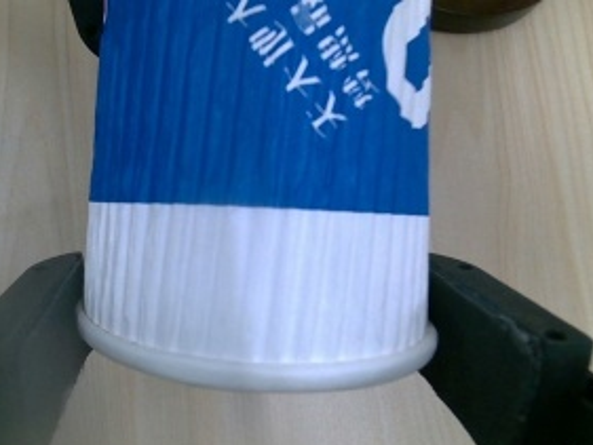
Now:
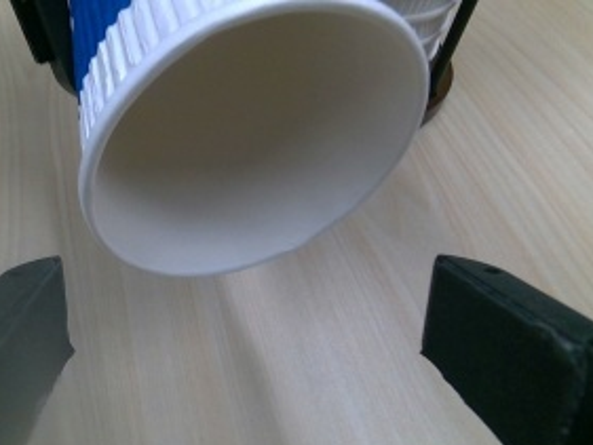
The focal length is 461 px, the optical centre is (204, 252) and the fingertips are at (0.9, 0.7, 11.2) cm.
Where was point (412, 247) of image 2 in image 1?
[448, 178]
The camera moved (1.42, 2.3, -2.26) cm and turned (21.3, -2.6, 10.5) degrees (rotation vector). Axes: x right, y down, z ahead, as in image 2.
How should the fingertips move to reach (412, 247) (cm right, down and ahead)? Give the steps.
Same point in image 1: (448, 178)
Lens distortion: small
Without the rotation = (448, 178) rotated by (-21.3, 2.6, -10.5) degrees = (471, 304)
Parallax in x = 471 - 412 = 59 px
Pixels from centre = 471 - 204 = 267 px
Depth = (focal length × move right - pixels from centre × move ahead) / parallax = (461 × 1.42 - 267 × (-2.26)) / 59 = (654.62 - (-603.42)) / 59 = 1258.04 / 59 = 21.3 cm
Right of the camera = (x - centre x) × depth / focal length = (412 - 204) × 21.3 / 461 = 9.6 cm
Down from the camera = (y - centre y) × depth / focal length = (247 - 252) × 21.3 / 461 = -0.2 cm
From the fingertips = (right, down, depth) - fingertips = (9.6, -0.2, 21.3) - (0.9, 0.7, 11.2) = (8.7, -0.9, 10.1) cm
If I closed now, would that point be between the fingertips? no
